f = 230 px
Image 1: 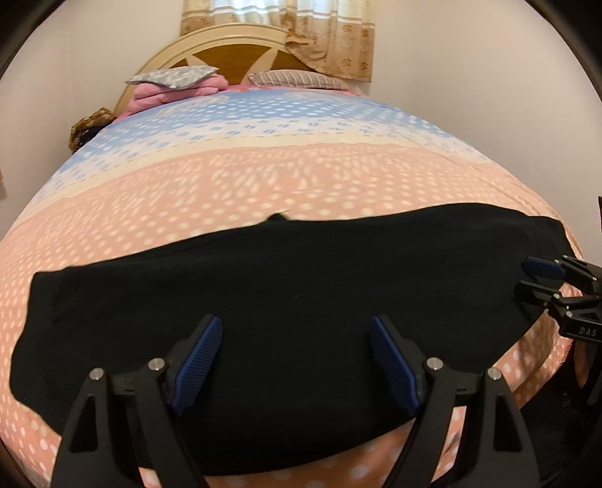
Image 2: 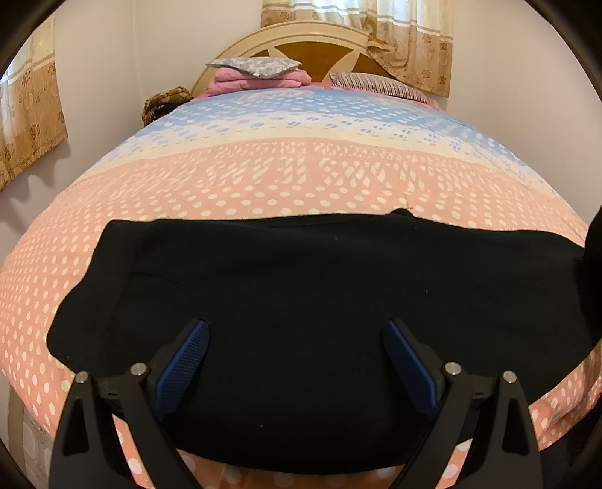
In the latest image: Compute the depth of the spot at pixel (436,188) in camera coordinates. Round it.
Along the camera's viewing axis, the spot at pixel (436,188) is 9 in out.

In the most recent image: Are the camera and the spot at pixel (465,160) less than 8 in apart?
no

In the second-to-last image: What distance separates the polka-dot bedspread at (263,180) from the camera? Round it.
The polka-dot bedspread at (263,180) has a depth from the camera of 11 in.

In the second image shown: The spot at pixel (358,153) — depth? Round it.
The distance between the lens and the spot at pixel (358,153) is 12 in.

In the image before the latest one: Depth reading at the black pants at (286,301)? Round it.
As far as I can tell, the black pants at (286,301) are 5 in from the camera.

